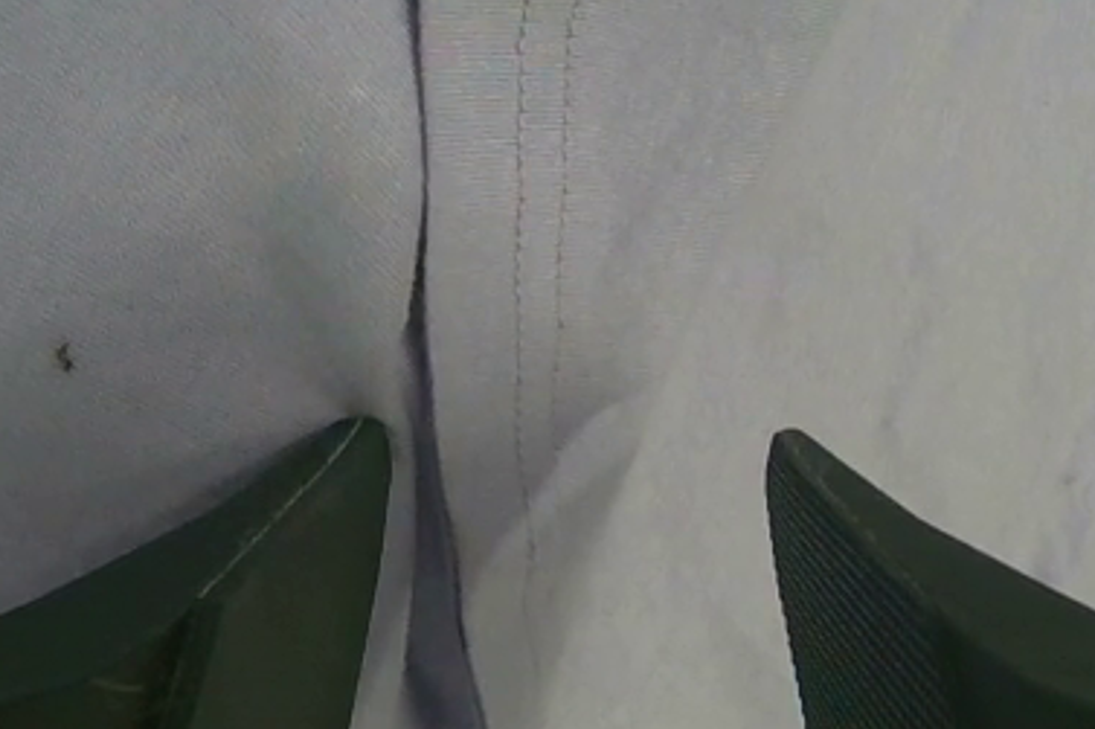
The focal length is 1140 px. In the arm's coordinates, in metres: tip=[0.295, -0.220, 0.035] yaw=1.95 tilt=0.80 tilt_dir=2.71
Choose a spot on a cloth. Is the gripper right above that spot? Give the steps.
Cloth: pixel (585, 45)
Going straight down, the gripper lands at: (525, 419)
Error right in the image ≈ 0.006 m
Error up in the image ≈ 0.051 m
Image right, in the arm's axes = (cos(yaw), sin(yaw)) = (cos(1.95), sin(1.95)) = (-0.370, 0.929)
Image up, in the arm's axes = (-sin(yaw), cos(yaw)) = (-0.929, -0.370)
Move = error right × image right + error up × image up = 0.006 × (-0.370, 0.929) + 0.051 × (-0.929, -0.370) = (-0.050, -0.013) m
Goal = tip + move = (0.295, -0.220) + (-0.050, -0.013) = (0.245, -0.233) m
Distance to move = √((-0.050)² + (-0.013)²) = 0.052 m
Lined up (within 0.02 m)? 0.052 ≥ 0.02, so no
